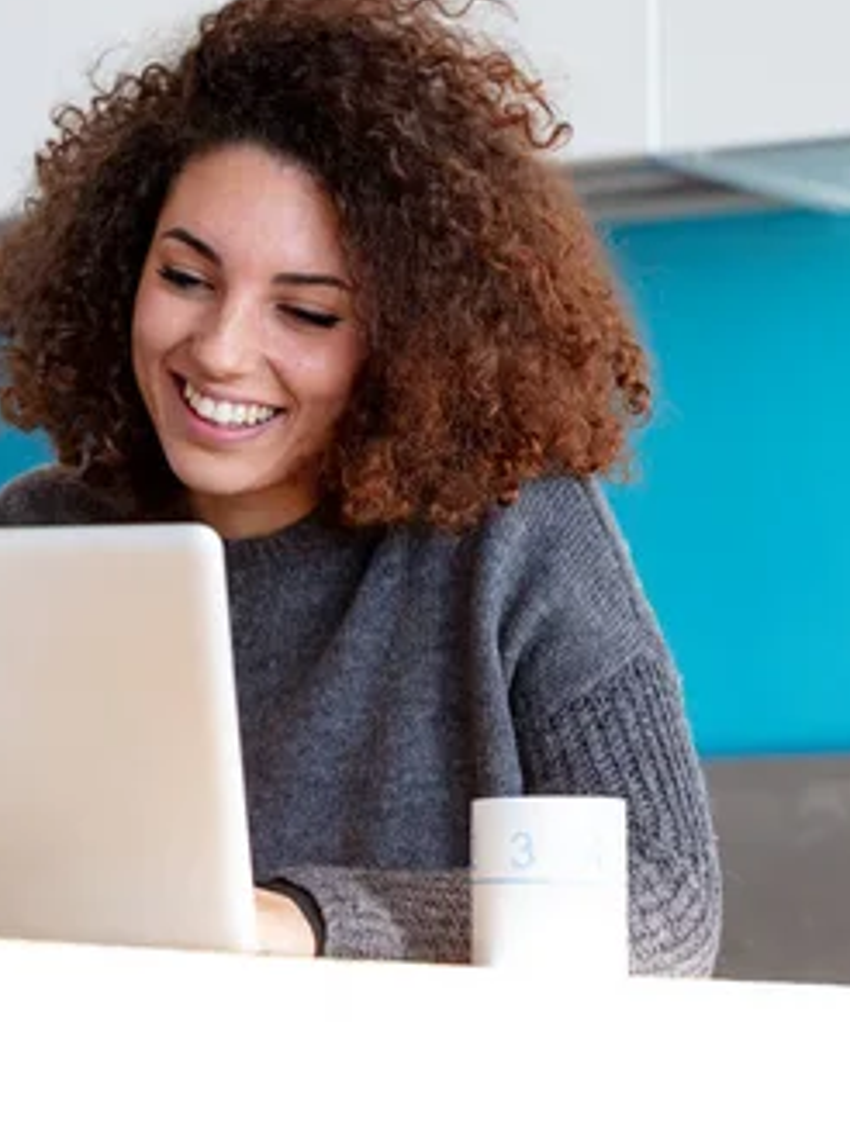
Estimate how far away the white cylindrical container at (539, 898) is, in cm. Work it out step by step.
Endpoints: (550, 796), (550, 975)
Actual span ≈ 8.3 cm
Span in pixels = 975 - 796 = 179 px
Focal length ≈ 3690 px
Depth = focal length · actual span / span in pixels = 3690 · 8.3 / 179 = 171.1 cm
